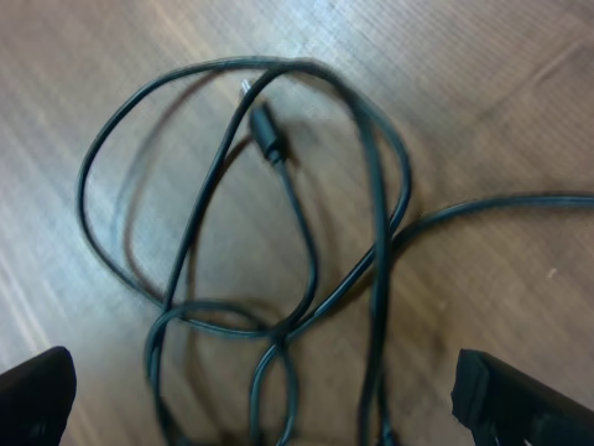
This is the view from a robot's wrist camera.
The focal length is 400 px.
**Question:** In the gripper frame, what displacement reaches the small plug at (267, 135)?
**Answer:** left 1 millimetre, up 38 millimetres, forward 77 millimetres

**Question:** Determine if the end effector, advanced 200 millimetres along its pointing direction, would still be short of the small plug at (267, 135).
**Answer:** no

